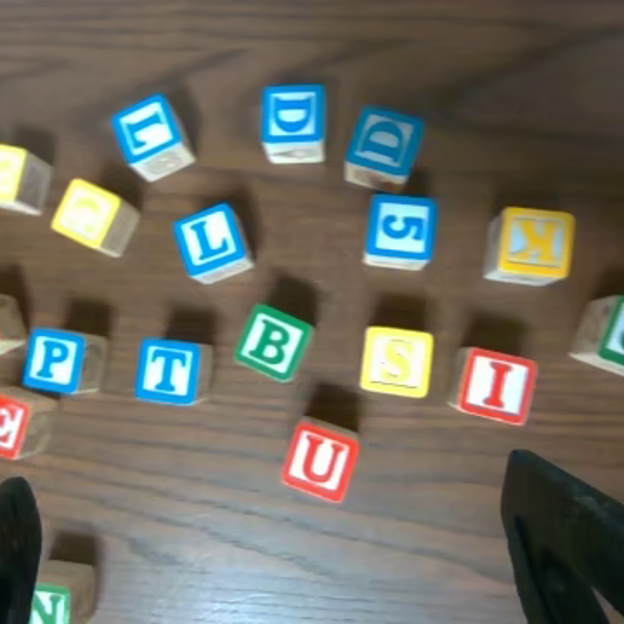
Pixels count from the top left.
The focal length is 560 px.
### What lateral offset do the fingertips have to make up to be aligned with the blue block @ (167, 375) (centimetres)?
For the blue block @ (167, 375): 4.3 cm to the left.

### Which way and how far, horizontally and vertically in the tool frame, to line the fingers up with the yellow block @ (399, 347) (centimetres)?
The sideways and vertical offset from the gripper's axis to the yellow block @ (399, 347) is 6.7 cm to the right and 5.4 cm down.

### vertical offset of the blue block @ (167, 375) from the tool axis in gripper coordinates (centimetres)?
The gripper's vertical error to the blue block @ (167, 375), expressed in its own frame, is 7.5 cm down.

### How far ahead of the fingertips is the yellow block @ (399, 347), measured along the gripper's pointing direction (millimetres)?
About 160 mm along the axis.

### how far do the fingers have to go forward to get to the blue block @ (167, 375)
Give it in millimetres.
Something like 169 mm.

